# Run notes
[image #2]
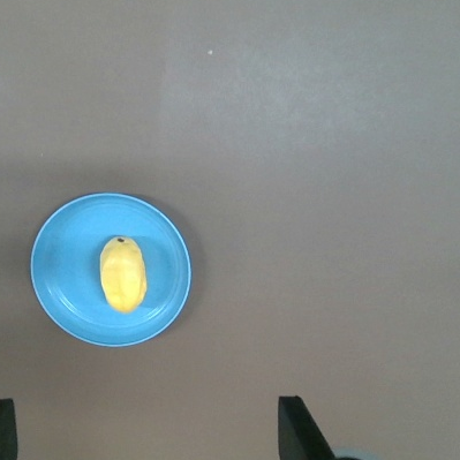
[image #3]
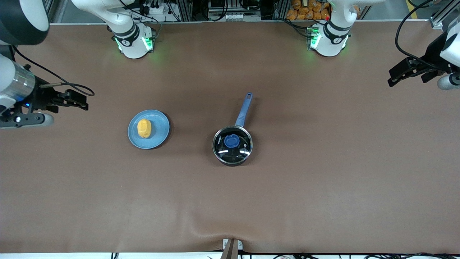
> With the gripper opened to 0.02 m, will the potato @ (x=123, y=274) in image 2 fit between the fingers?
no
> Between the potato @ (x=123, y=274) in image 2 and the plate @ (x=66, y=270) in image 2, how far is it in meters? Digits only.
0.102
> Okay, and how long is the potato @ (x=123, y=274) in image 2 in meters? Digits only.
0.087
